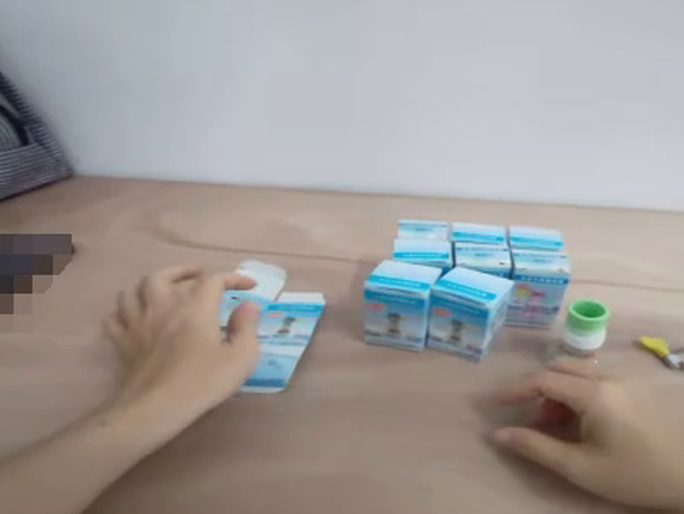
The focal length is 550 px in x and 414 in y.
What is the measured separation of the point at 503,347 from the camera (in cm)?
40.5

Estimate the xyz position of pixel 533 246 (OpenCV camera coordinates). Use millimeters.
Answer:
(155, -11, 419)

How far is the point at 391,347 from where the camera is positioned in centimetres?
41.0

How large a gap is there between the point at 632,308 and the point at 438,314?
0.189m

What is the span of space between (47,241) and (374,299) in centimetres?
34.8

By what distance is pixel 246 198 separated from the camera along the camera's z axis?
694 millimetres

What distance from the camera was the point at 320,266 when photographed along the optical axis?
511 mm

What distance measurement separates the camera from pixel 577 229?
23.95 inches

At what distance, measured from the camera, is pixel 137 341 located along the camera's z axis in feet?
1.130

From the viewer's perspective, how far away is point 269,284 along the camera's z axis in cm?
48.9

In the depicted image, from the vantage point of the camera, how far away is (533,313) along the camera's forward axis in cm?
41.2

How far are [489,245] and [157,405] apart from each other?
26.5 centimetres

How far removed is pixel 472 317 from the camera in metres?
0.359

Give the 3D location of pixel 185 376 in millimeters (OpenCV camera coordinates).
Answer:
(-82, 85, 319)

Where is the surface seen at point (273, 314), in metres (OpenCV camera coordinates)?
(-0.050, 0.059, 0.445)

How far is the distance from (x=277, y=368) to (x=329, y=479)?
0.100 m
